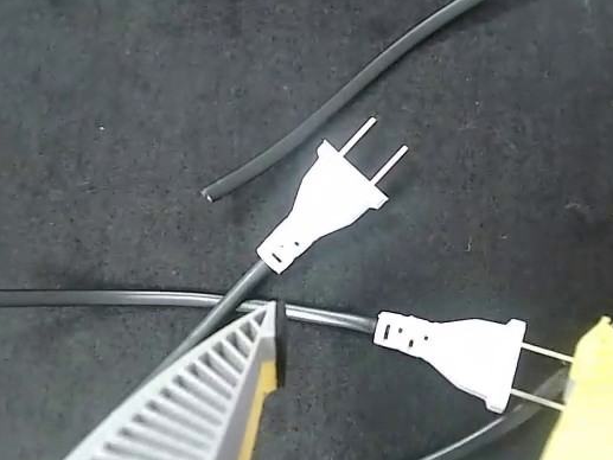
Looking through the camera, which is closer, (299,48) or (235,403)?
(235,403)

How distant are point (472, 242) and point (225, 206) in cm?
7.4

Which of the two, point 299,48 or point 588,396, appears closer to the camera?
point 588,396

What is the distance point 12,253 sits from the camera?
6.78 inches

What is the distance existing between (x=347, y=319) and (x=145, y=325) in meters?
0.061

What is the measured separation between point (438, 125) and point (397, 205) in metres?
0.027

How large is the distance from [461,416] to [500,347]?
0.022 meters

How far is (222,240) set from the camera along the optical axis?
164mm

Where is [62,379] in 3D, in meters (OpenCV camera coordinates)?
(-0.074, 0.046, 0.165)

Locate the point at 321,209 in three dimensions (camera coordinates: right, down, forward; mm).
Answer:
(4, -6, 152)

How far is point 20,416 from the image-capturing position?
0.165m

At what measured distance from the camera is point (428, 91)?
0.162 metres

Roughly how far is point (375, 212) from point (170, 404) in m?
0.086

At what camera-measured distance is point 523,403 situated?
14.7 centimetres

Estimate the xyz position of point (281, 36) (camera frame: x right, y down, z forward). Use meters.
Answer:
(-0.008, -0.060, 0.169)

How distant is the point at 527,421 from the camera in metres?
0.147

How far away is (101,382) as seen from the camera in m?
0.163

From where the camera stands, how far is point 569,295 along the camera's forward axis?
0.150 meters

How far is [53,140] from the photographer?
17.5 cm

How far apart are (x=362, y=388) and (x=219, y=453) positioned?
0.074m

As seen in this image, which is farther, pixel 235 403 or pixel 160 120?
pixel 160 120
